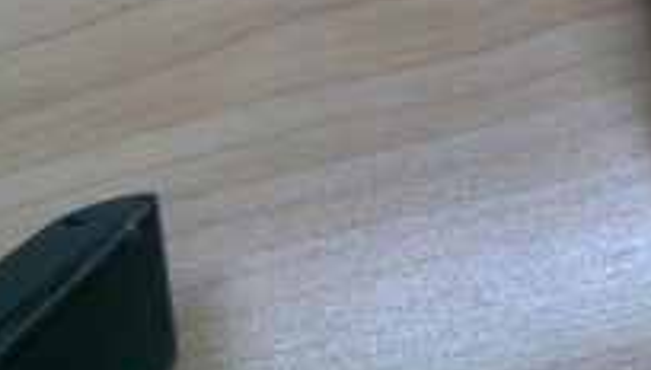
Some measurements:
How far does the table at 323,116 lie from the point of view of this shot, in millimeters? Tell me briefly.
The depth of the table at 323,116 is 116 millimeters.
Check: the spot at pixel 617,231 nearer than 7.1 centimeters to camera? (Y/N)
N.
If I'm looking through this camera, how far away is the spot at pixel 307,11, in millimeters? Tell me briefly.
Along the camera's viewing axis, the spot at pixel 307,11 is 127 millimeters out.
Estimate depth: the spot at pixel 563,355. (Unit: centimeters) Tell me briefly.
The camera sees the spot at pixel 563,355 at a depth of 9.4 centimeters.
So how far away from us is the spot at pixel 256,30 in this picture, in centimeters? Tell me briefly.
The distance between the lens and the spot at pixel 256,30 is 12.6 centimeters.
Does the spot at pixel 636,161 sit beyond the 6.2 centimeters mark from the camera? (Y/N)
Y.
